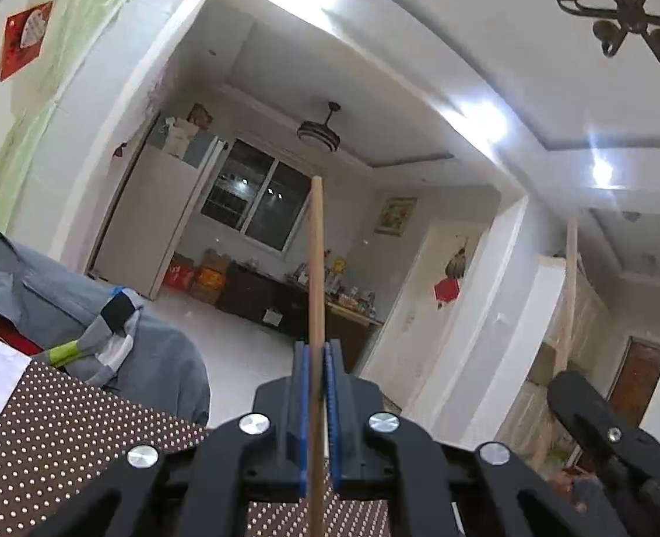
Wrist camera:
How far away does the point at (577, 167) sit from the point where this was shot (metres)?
2.433 metres
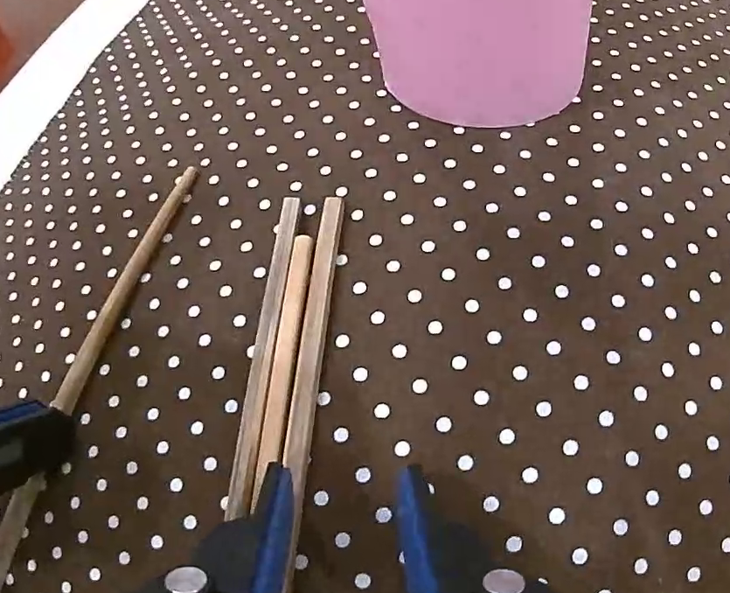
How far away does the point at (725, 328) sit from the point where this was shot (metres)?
0.139 metres
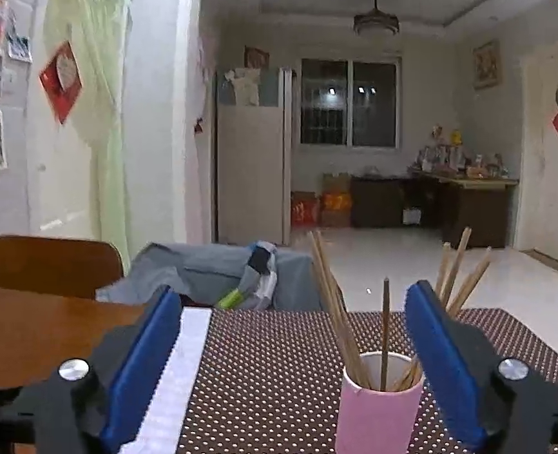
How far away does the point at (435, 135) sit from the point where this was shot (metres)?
4.670 metres
